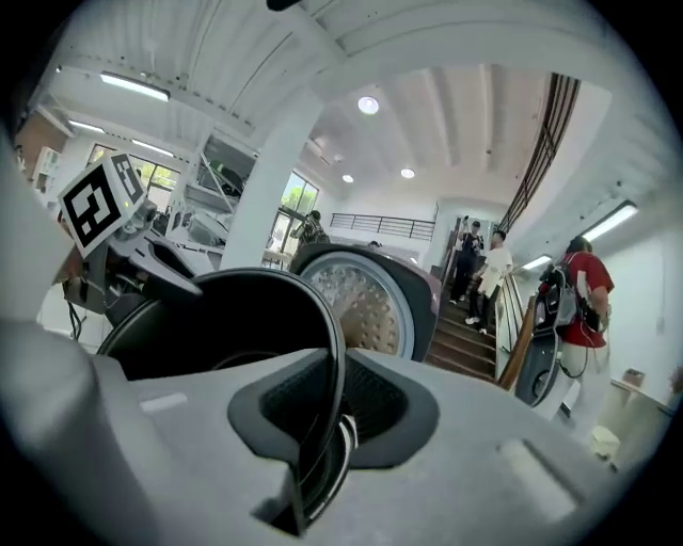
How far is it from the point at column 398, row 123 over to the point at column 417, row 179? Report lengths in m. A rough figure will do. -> Approx. 2.4 metres
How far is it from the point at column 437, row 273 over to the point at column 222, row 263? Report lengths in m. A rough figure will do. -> Approx. 2.3 metres
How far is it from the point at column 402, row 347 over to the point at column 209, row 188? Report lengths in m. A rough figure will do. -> Approx. 1.5 metres
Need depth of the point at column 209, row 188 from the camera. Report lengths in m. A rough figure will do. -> Approx. 1.0 metres
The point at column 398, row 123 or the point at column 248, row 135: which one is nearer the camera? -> The point at column 248, row 135
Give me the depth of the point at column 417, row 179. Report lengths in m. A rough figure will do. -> Approx. 5.4 metres
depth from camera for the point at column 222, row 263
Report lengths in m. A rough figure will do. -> Approx. 1.1 metres
